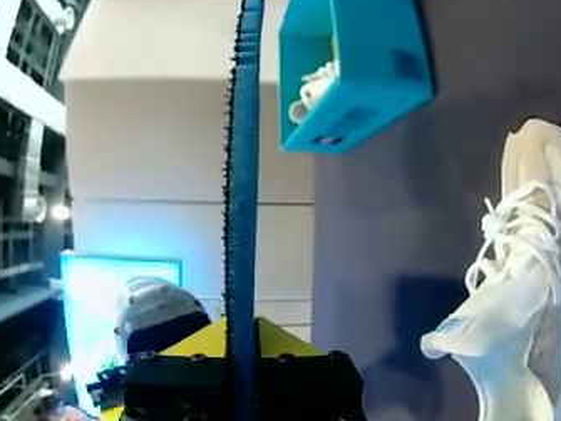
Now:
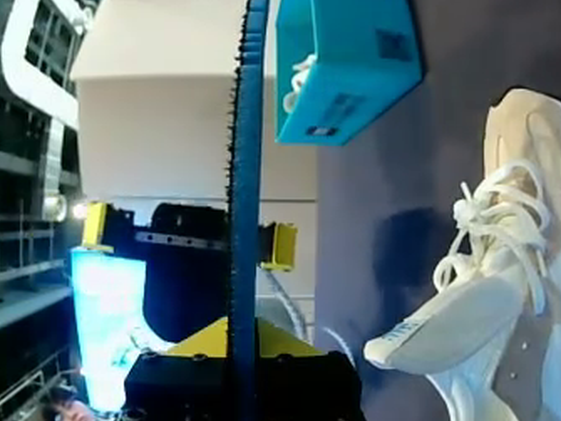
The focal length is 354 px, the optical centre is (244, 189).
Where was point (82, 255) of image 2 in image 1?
[72, 258]
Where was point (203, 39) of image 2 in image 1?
[195, 41]
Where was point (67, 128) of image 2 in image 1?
[47, 128]
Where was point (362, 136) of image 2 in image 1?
[365, 146]
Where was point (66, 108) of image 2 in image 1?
[46, 108]
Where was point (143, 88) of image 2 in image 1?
[132, 90]
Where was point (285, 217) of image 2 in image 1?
[277, 219]
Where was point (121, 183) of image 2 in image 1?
[111, 185]
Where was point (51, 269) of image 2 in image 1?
[30, 271]
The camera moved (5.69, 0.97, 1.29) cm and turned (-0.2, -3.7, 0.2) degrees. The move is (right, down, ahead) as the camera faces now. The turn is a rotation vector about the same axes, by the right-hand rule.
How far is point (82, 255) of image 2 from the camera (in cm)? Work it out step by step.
Same point in image 1: (72, 258)
Lens distortion: too large to triangulate
Depth ≈ 161.3 cm
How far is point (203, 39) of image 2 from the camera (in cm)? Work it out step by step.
Same point in image 1: (195, 41)
Lens distortion: too large to triangulate
Depth ≈ 178.8 cm
